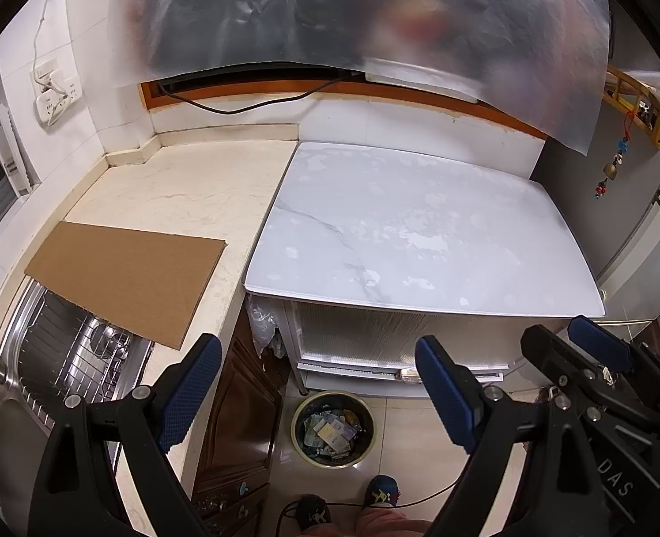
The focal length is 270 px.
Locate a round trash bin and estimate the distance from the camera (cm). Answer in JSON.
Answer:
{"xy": [333, 428], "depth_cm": 81.2}

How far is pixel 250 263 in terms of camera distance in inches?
14.33

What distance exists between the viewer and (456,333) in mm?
441

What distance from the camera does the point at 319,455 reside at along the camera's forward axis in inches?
29.75

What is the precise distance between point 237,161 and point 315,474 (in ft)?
3.289

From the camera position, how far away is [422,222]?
1.371 feet

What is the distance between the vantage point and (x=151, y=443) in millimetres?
49

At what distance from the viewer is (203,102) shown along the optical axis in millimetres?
497

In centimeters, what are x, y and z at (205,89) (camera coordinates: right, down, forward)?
(-27.7, -40.2, 47.1)

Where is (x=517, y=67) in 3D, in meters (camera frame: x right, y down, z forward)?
(0.353, -0.366, 0.307)

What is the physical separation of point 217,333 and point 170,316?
0.228ft

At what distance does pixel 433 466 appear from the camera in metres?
0.780

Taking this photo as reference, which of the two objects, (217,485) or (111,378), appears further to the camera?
(217,485)

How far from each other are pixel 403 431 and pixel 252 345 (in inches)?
30.02

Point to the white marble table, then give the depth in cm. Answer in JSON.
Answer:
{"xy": [415, 229], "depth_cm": 40.7}

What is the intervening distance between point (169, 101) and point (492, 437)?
76.6 cm

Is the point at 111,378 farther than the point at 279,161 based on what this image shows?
No

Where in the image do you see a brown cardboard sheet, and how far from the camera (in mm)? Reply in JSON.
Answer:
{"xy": [129, 277], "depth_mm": 325}

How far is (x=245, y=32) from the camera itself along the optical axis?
33.5 centimetres

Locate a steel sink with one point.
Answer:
(62, 356)

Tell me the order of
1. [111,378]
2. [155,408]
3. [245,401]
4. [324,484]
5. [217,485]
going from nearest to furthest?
[155,408] < [111,378] < [217,485] < [245,401] < [324,484]

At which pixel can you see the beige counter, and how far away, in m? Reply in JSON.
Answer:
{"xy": [185, 193], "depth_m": 0.452}

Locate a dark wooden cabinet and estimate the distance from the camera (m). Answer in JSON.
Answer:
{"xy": [238, 419], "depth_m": 0.419}
